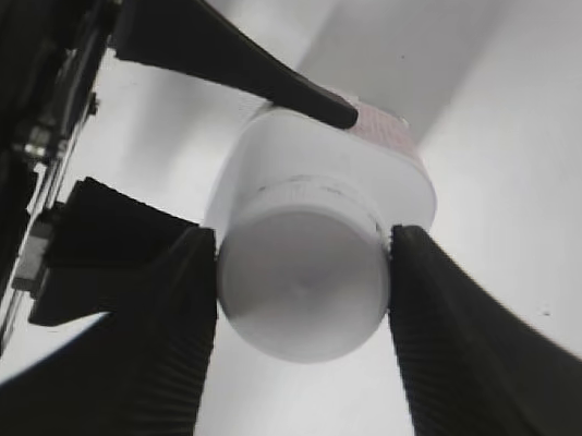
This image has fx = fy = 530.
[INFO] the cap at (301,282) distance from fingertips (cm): 0.4
